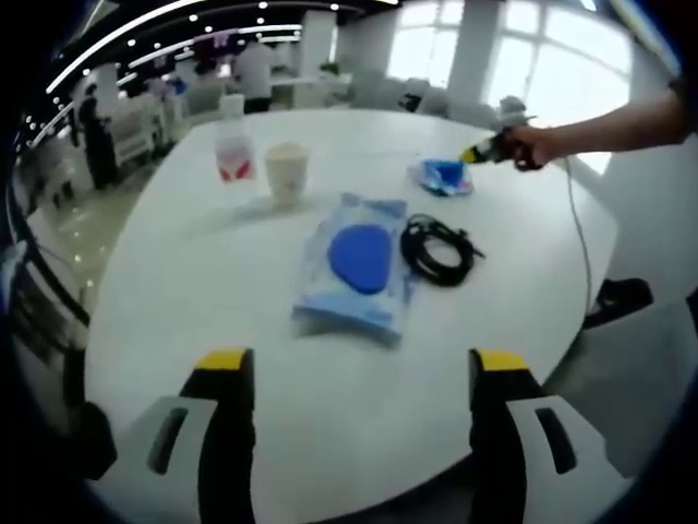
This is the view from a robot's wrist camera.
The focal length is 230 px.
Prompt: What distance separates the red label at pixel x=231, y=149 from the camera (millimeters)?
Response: Depth: 236 millimeters.

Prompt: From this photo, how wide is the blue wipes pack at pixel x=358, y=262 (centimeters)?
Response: Something like 13.3 centimeters.

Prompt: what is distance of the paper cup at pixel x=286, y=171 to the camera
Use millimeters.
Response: I'd say 297 millimeters.

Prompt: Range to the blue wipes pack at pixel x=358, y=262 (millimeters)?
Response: It's 262 millimeters away.

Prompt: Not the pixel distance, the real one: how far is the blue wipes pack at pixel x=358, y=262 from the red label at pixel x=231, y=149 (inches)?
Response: Somewhere around 8.4 inches.

